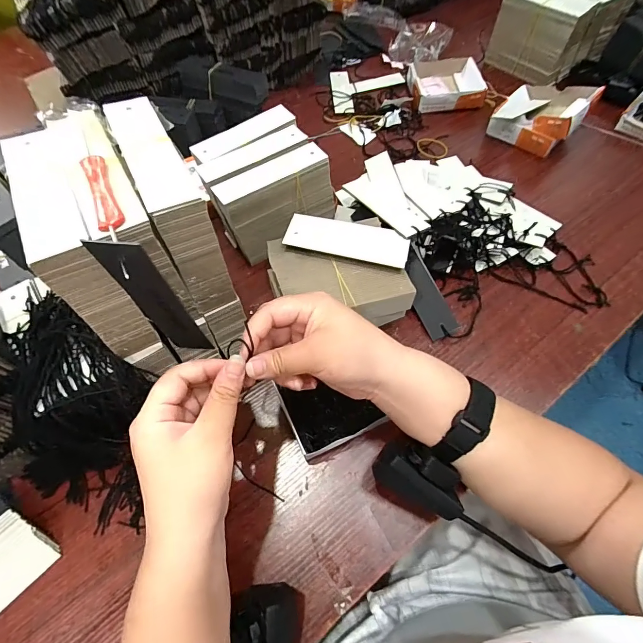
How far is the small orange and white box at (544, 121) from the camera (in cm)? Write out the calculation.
Edges: (485, 134), (603, 87)
Real size: about 19.6 cm
Size in the image = sqrt((603 - 485)^2 + (134 - 87)^2) = 127 px
Focal length: about 370 px
Depth = focal length * real size / size in the image = 370 * 19.6 / 127 = 57.1 cm
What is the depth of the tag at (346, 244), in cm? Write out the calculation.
Edges: (287, 228), (408, 253)
Real size: about 13.1 cm
Size in the image = sqrt((408 - 287)^2 + (253 - 228)^2) = 124 px
Depth = focal length * real size / size in the image = 370 * 13.1 / 124 = 39.1 cm
